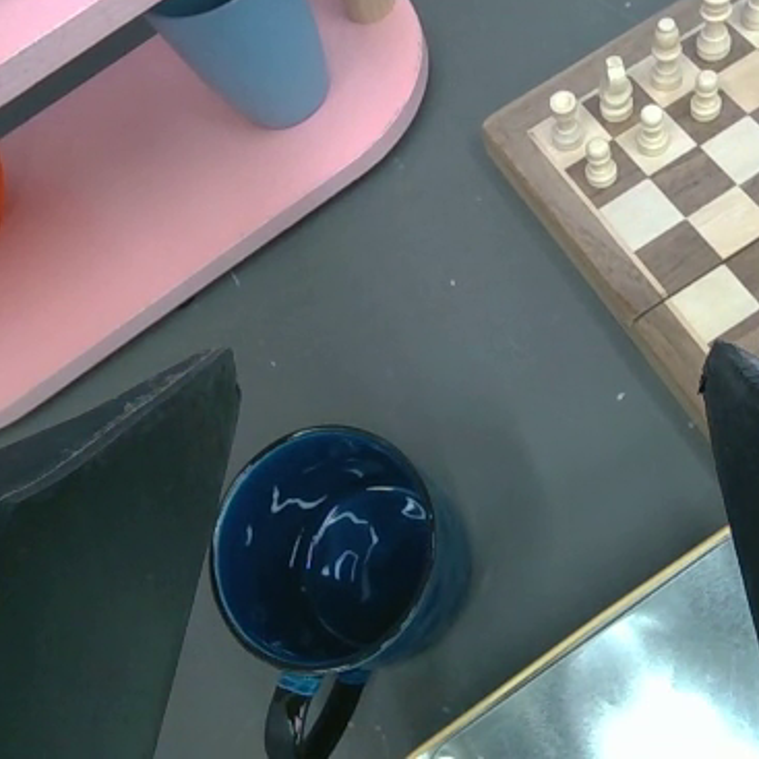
**Question:** Suppose the gripper extends 32 mm forward. Do the fingertips end up short of the point level with the blue mug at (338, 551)? Answer in JSON.
**Answer:** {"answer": true}

**Question:** Which lateral direction increases the gripper's distance from the blue mug? Answer in JSON.
**Answer:** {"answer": "right"}

